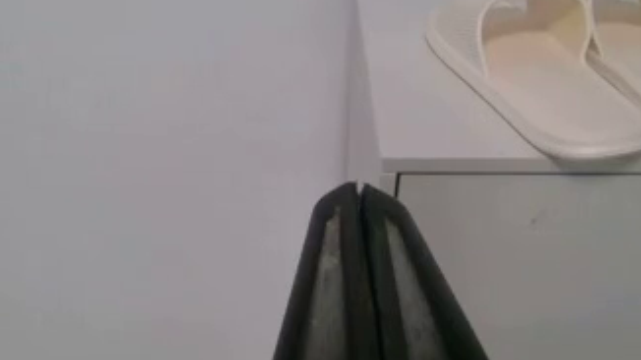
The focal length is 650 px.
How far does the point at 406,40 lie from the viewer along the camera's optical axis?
419 mm

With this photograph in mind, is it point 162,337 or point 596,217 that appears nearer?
point 596,217

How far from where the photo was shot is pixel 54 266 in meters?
0.689

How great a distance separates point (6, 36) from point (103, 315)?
0.344 m

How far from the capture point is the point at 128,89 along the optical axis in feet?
1.879

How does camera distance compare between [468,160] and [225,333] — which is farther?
[225,333]

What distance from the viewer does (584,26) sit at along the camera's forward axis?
369 mm

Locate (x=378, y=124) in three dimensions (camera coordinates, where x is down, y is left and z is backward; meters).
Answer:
(-0.028, -0.029, -0.333)

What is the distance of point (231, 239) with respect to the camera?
2.208 feet

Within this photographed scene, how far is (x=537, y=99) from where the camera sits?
13.16 inches

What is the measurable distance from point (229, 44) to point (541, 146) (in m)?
0.322

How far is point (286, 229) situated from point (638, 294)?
0.368 meters

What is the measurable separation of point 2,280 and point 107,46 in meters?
0.323

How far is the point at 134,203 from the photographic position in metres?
0.643

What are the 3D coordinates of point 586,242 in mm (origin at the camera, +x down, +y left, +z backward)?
(35, -144, -347)

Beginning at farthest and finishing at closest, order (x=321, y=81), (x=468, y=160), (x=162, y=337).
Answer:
(x=162, y=337) > (x=321, y=81) > (x=468, y=160)

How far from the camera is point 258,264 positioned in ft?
2.278

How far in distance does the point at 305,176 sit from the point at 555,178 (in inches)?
13.22

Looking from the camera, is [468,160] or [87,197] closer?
[468,160]

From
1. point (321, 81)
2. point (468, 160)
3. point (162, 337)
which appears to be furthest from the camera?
point (162, 337)

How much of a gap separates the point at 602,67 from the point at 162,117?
37.8cm

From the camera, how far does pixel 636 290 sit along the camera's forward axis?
37.1cm

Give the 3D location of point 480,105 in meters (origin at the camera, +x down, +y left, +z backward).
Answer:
(-0.040, -0.086, -0.352)
